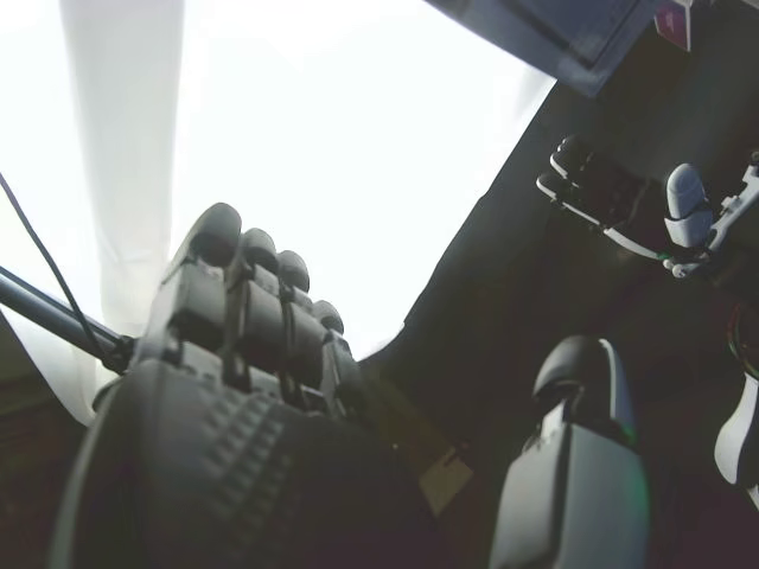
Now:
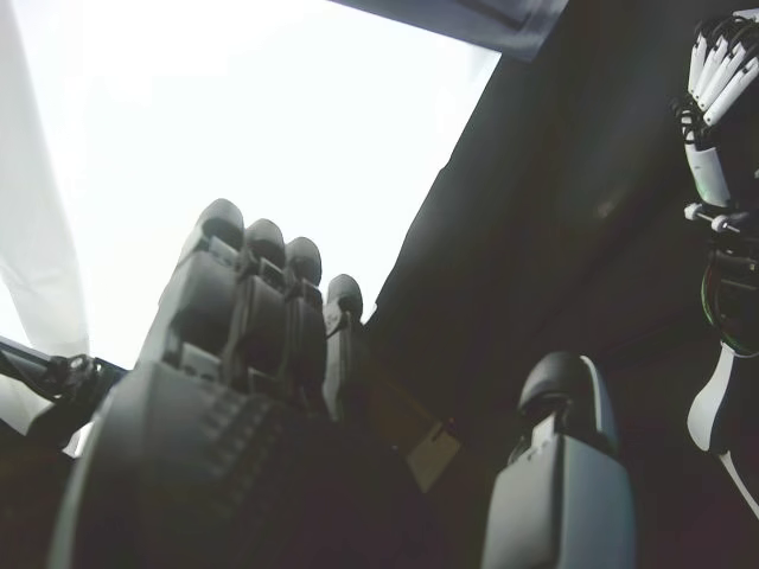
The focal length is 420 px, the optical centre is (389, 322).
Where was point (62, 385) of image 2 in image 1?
[129, 363]
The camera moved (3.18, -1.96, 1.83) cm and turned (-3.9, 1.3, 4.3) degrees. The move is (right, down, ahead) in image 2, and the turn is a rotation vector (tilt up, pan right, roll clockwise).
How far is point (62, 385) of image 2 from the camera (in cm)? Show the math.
Match in image 1: (129, 363)
Lens distortion: too large to triangulate
Depth by eye: about 27.9 cm
